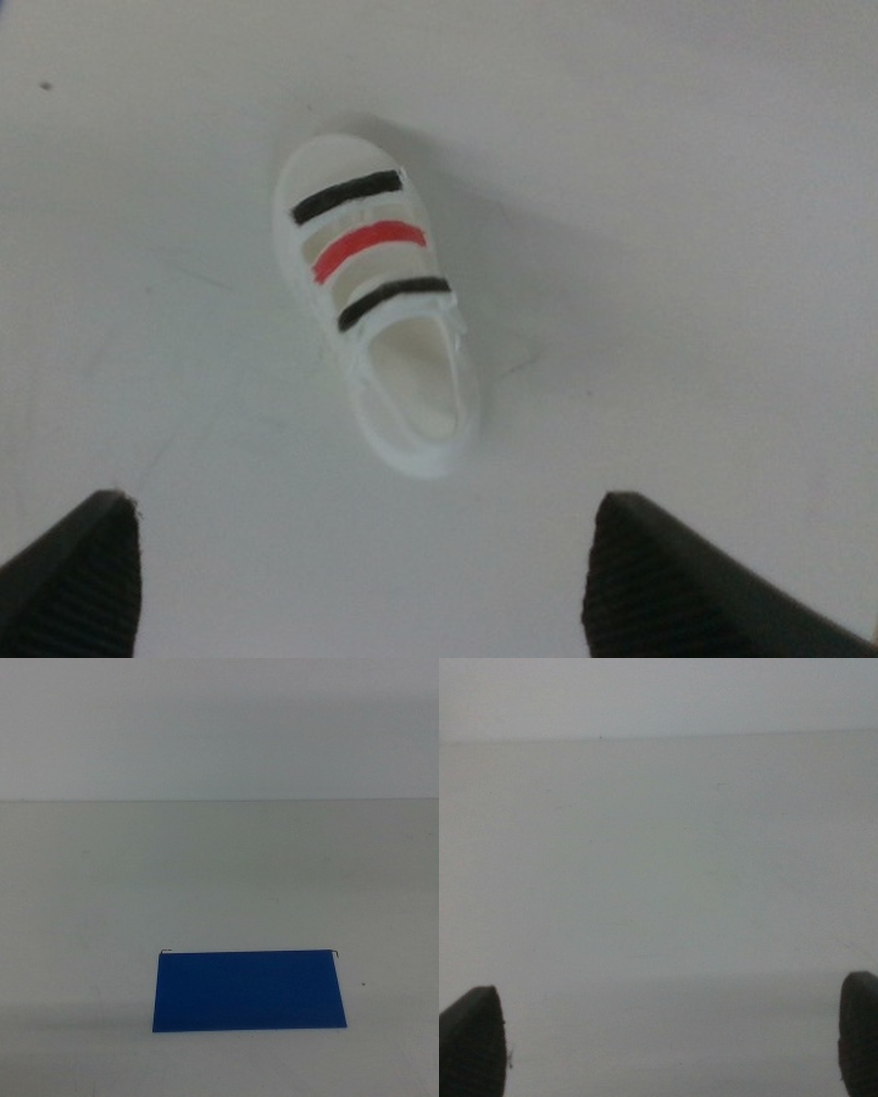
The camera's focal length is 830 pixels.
(1) Does the shoe located at <377, 313> lie left or right of the jaws?
(a) right
(b) left
Solution: a
(2) Along the line the hand is pointing, how far ahead of the fingertips does the shoe located at <377, 313> lie?
(a) 11.3 inches
(b) 6.1 inches
Solution: b
